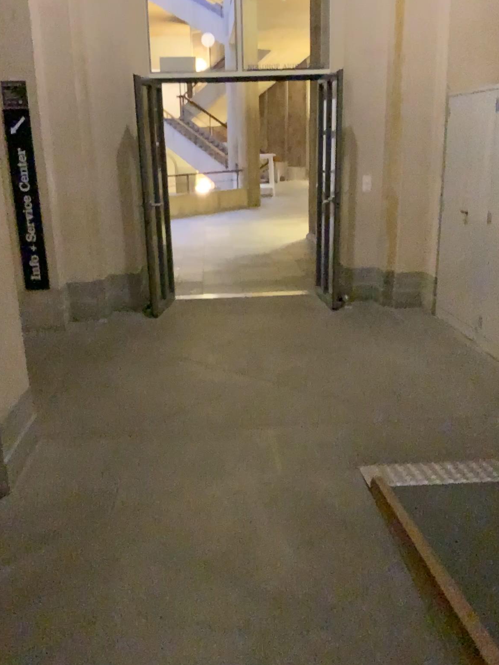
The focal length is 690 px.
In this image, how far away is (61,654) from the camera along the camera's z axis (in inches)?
85.9

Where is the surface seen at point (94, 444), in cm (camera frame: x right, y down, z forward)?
(-85, 61, 372)

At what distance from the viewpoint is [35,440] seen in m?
3.75

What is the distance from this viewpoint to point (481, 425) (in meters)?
3.82

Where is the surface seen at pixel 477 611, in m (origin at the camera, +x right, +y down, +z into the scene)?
(0.73, 0.90, 2.19)

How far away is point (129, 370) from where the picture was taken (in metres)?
4.89

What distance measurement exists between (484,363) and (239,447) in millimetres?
2088

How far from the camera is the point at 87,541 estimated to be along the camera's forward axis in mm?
2809

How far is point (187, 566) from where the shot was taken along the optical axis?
262 centimetres

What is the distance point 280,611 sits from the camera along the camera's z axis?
7.75ft

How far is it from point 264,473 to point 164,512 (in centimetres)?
57

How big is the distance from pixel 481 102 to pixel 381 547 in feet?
11.5

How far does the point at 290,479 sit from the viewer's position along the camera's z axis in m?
3.29

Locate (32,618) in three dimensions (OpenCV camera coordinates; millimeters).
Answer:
(-749, 990, 2353)

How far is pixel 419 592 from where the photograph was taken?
7.79 feet

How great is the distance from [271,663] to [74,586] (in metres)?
0.82
